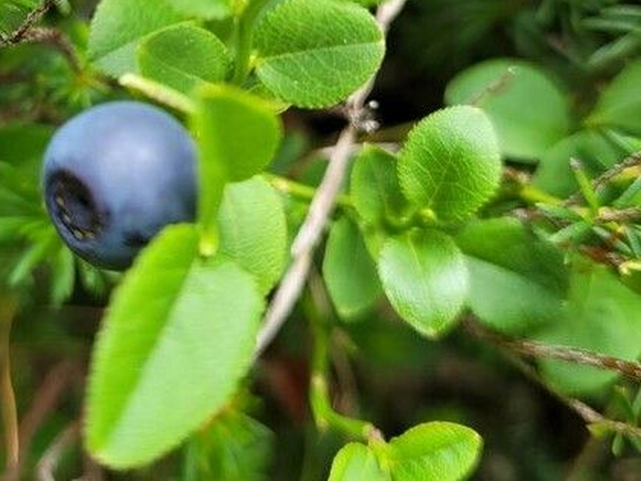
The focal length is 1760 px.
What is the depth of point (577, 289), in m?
0.11
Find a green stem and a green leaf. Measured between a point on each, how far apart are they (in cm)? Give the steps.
Green stem: at (248, 26), depth ≈ 9.5 cm
Green leaf: at (168, 349), depth ≈ 8.4 cm
Difference in the image plane ≈ 1.6 cm
Depth difference = 9.5 - 8.4 = 1.1 cm
Straight-line distance = sqrt(difference in the image plane^2 + depth difference^2) = sqrt(1.6^2 + 1.1^2) = 1.9 cm
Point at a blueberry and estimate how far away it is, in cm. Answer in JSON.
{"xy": [117, 180], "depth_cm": 9.1}
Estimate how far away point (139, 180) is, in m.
0.09
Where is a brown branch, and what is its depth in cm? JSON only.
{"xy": [322, 201], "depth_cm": 11.4}
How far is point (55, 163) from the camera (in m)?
0.10
